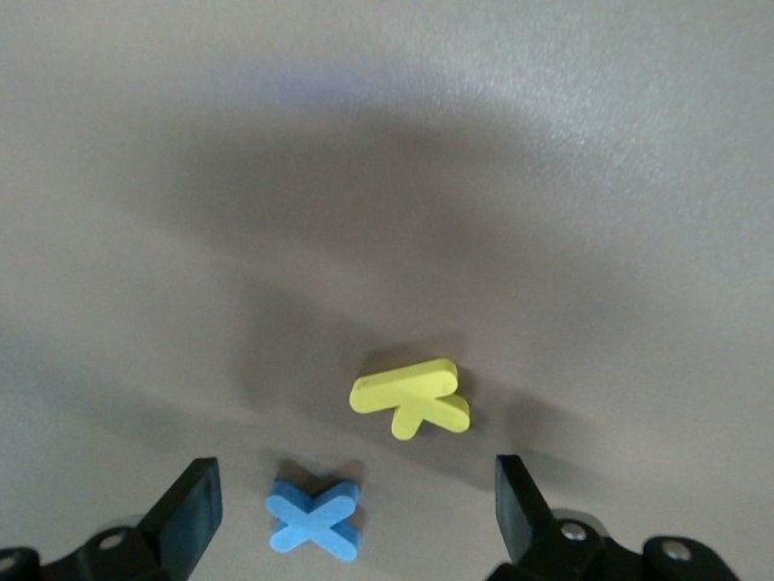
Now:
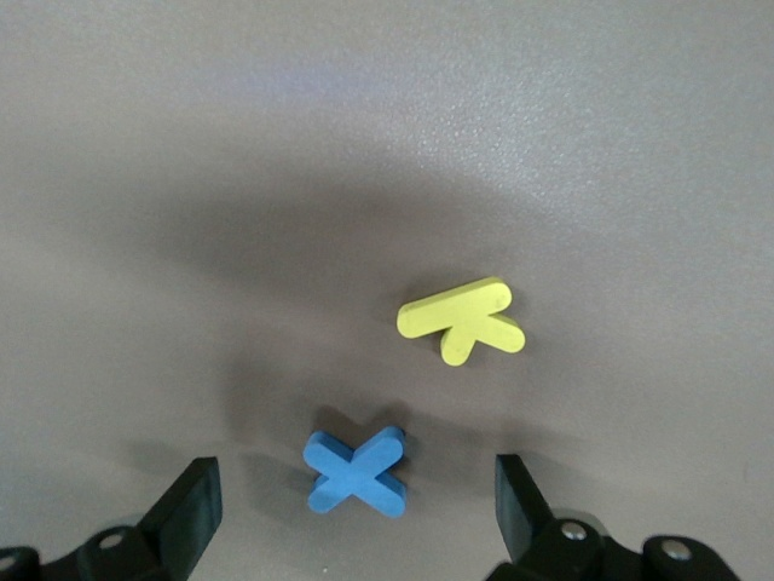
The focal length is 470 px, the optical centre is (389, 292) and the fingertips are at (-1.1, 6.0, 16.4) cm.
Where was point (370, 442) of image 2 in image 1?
[326, 497]
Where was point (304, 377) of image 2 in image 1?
[269, 431]
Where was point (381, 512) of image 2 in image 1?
[336, 556]
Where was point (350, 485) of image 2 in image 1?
[307, 532]
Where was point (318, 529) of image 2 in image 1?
[280, 564]
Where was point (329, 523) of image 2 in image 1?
[289, 560]
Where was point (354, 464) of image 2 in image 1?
[311, 515]
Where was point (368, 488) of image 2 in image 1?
[323, 535]
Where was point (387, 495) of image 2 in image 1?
[341, 542]
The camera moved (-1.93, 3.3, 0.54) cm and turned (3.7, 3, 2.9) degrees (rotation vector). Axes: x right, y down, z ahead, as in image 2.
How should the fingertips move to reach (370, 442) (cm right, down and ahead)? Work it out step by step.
Match in image 1: (326, 497)
Lens distortion: small
Corrected for the turn = (326, 497) rotated by (-3.7, -3, -2.9) degrees = (310, 540)
Shift in y = 540 - 442 = 98 px
Pixels from centre = 540 - 292 = 248 px
Depth = (focal length * move down - pixels from centre * move ahead) / shift = (470 * 3.3 - 248 * 0.54) / 98 = (1551 - 133.92) / 98 = 1417.08 / 98 = 14.5 cm
Right of the camera = (x - centre x) * depth / focal length = (370 - 389) * 14.5 / 470 = -0.6 cm
Down from the camera = (y - centre y) * depth / focal length = (442 - 292) * 14.5 / 470 = 4.6 cm
From the fingertips = (right, down, depth) - fingertips = (-0.6, 4.6, 14.5) - (-1.1, 6.0, 16.4) = (0.5, -1.4, -1.9) cm
Between the fingers? maybe
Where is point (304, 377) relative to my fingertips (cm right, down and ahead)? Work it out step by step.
Match in image 1: (269, 431)
Lens distortion: small
Corrected for the turn = (269, 431) rotated by (-3.7, -3, -2.9) degrees = (248, 474)
Shift in y = 474 - 377 = 97 px
Pixels from centre = 474 - 292 = 182 px
Depth = (focal length * move down - pixels from centre * move ahead) / shift = (470 * 3.3 - 182 * 0.54) / 97 = (1551 - 98.28) / 97 = 1452.72 / 97 = 15.0 cm
Right of the camera = (x - centre x) * depth / focal length = (304 - 389) * 15.0 / 470 = -2.7 cm
Down from the camera = (y - centre y) * depth / focal length = (377 - 292) * 15.0 / 470 = 2.7 cm
From the fingertips = (right, down, depth) - fingertips = (-2.7, 2.7, 15.0) - (-1.1, 6.0, 16.4) = (-1.6, -3.3, -1.4) cm
Between the fingers? no
